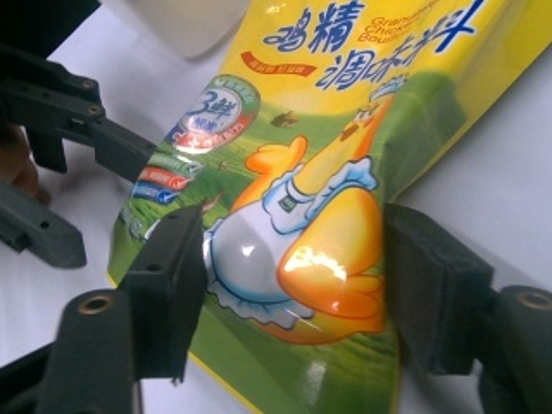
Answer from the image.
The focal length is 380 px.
The z-distance from the camera to the point at [354, 64] is 11.9 centimetres.
From the lens, the point at [399, 244] is about 8.2 centimetres away.
The z-distance from the camera to the point at [9, 354] is 17.1 centimetres.
Looking at the point at [480, 297] and the point at [516, 28], the one further back is the point at [516, 28].
